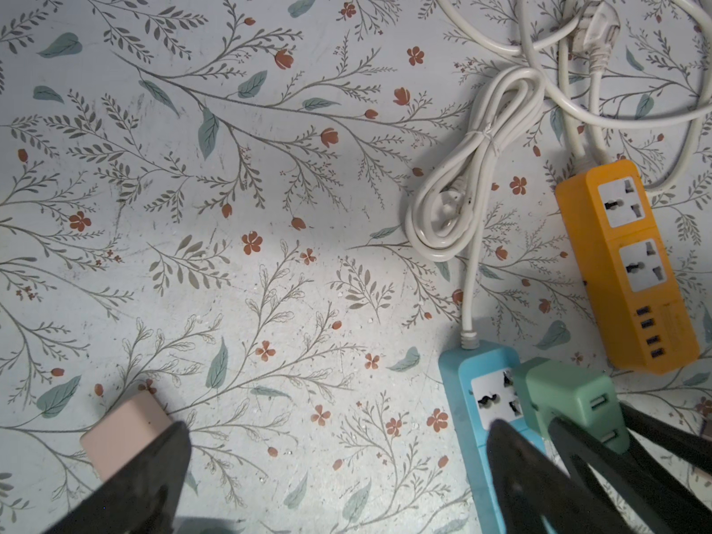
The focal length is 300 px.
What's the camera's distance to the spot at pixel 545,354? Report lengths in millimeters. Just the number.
264
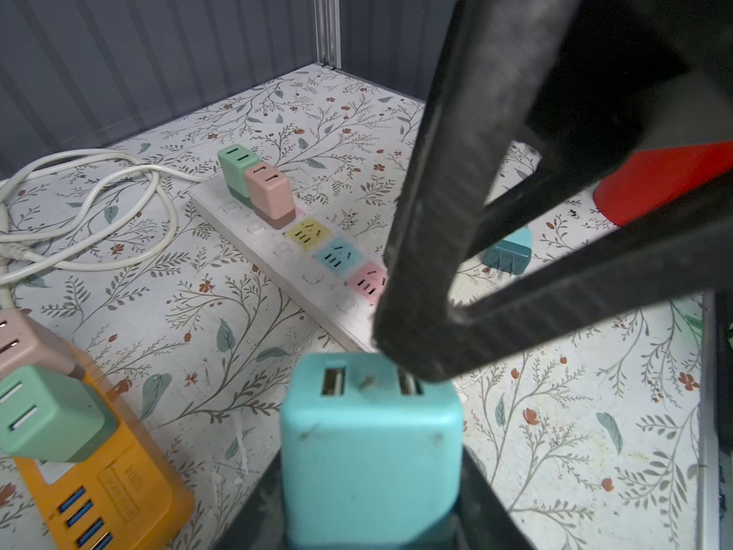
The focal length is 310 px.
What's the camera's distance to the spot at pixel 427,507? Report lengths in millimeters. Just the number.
66
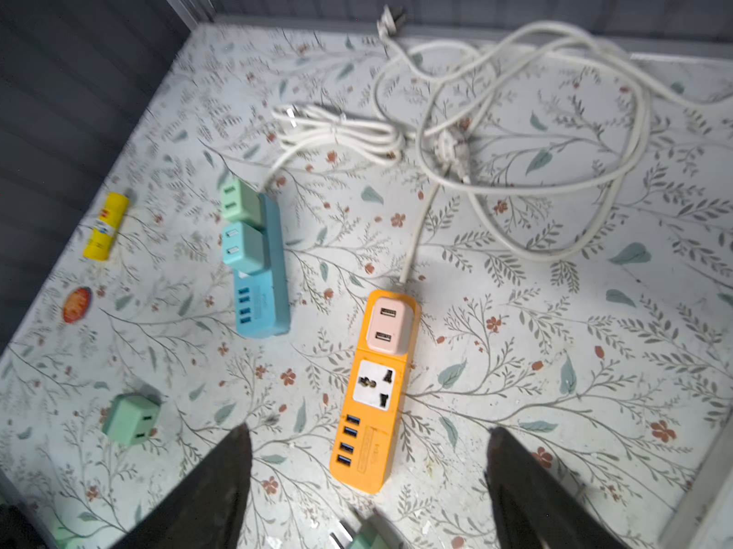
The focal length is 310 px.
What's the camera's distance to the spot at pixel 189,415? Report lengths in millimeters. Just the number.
358
